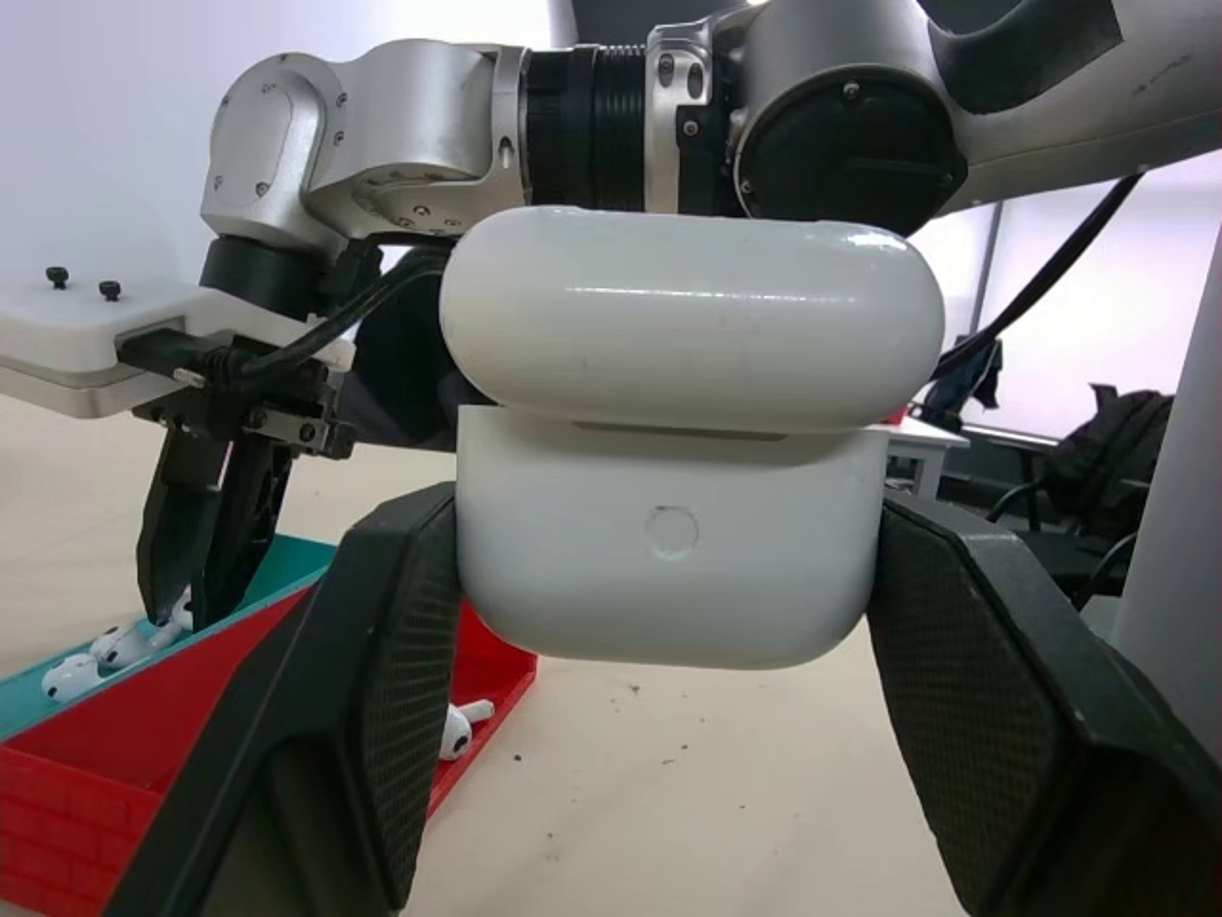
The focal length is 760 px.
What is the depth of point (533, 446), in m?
0.086
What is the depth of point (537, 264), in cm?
7.7
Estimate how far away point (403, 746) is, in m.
0.071
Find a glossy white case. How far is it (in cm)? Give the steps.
Position in the image: (673, 449)
Opposite edges: (458, 529), (875, 554)
Size in pixels = √((875 - 458)² + (554 - 529)²) = 418 px
Actual size ≈ 4.9 cm
Depth = focal length · actual size / size in pixels = 760 · 4.9 / 418 = 8.9 cm
